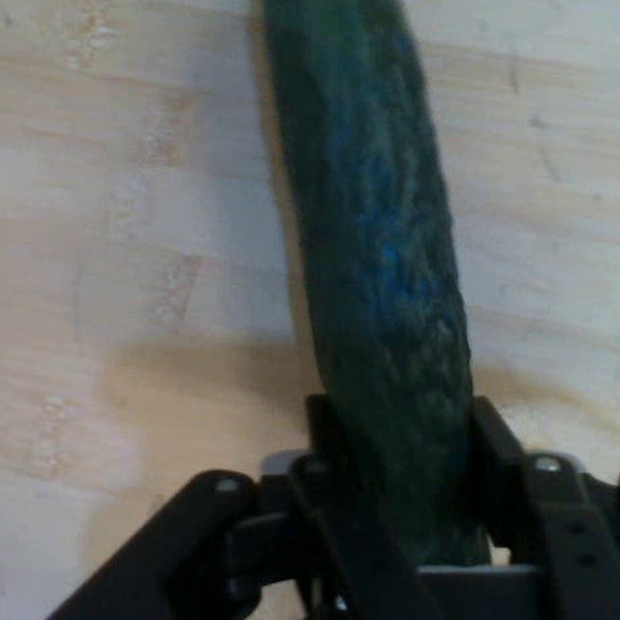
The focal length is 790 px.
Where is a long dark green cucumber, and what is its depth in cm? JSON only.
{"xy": [363, 156], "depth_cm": 15.4}
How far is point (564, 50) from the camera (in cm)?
22.7
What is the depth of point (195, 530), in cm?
12.3
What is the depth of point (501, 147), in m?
0.226
